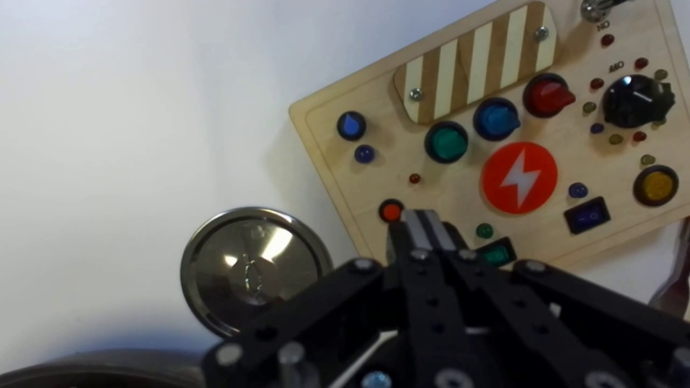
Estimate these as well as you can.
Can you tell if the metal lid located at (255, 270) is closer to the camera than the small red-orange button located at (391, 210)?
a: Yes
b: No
b
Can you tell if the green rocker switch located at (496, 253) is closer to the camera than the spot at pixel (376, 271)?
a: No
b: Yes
a
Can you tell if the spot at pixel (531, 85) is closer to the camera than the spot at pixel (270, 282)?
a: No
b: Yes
b
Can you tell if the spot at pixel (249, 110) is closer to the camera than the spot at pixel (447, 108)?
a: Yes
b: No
b
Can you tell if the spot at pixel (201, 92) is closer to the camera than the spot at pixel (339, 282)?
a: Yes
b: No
b
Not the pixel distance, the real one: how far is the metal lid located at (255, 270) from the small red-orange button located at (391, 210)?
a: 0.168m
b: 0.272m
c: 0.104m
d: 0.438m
c
